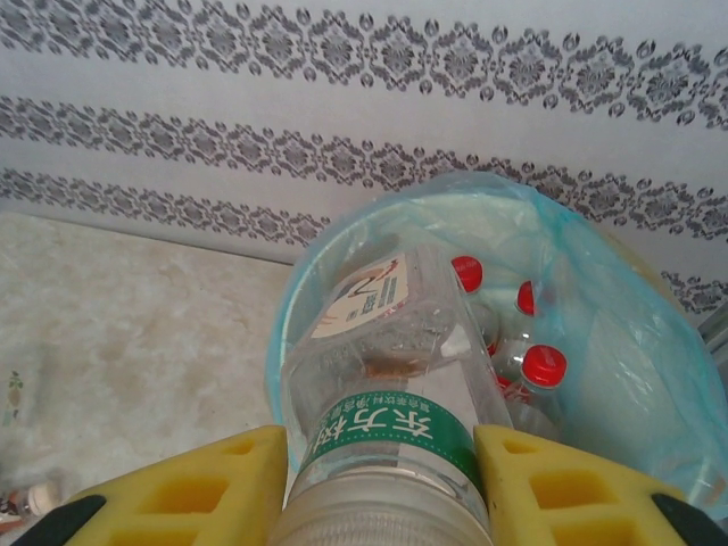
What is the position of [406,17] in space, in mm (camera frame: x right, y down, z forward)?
(37, -230, 392)

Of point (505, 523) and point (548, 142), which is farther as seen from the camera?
point (548, 142)

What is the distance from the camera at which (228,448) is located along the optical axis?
7.9cm

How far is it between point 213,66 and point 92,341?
16.21 inches

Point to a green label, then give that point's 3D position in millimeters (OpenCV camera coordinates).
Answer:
(387, 438), at (4, 30, 83)

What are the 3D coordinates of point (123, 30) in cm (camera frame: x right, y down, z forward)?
(-25.1, -25.9, 46.2)

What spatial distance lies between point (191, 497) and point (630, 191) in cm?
52.6

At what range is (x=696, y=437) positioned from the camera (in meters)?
0.241

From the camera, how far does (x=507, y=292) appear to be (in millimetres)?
402

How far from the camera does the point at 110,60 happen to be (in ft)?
1.620

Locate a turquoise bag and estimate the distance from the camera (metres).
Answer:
[620,284], 0.303 metres

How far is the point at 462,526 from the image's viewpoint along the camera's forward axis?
0.233ft

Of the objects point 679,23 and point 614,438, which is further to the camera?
point 679,23

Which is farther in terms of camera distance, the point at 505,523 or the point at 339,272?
the point at 339,272

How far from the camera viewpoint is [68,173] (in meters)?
0.663

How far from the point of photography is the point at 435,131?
47.5 centimetres

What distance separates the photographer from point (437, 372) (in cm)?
11.3

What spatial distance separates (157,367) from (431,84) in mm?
489

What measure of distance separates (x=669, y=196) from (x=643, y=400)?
28.1 cm
